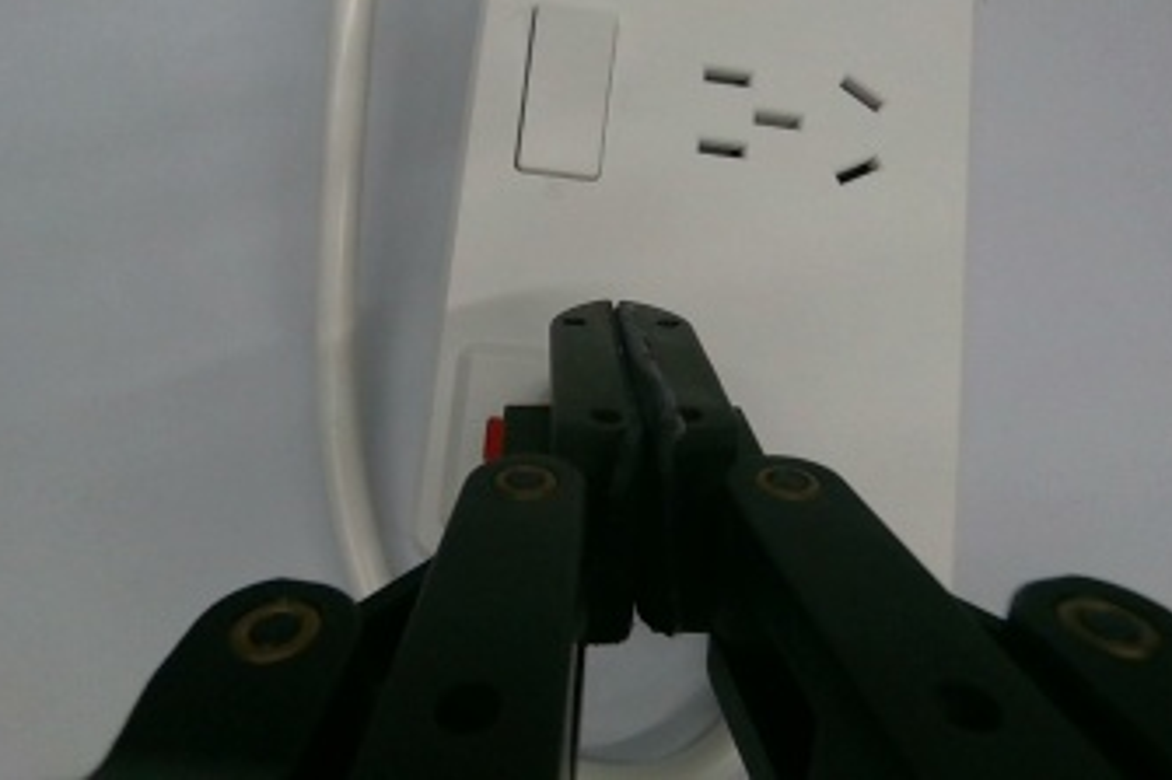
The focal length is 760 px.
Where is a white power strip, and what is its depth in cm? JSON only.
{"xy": [715, 152], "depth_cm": 12.5}
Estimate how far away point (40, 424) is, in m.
0.13
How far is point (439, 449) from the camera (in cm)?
11.5
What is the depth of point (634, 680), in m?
0.14
